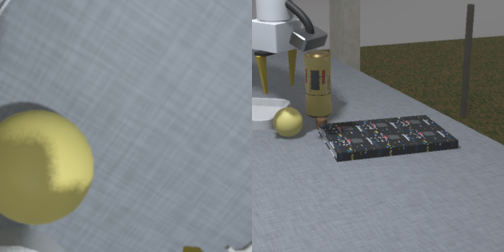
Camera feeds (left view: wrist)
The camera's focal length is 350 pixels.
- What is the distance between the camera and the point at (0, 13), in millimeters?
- Approximately 169 millimeters.
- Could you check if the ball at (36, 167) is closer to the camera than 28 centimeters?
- Yes
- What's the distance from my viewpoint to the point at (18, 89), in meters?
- Depth: 0.183 meters.
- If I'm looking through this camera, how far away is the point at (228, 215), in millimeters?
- I'd estimate 218 millimeters.
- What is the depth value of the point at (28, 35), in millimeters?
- The point at (28, 35) sits about 175 millimeters away.
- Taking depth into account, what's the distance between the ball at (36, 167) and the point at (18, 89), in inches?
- About 2.3 inches.
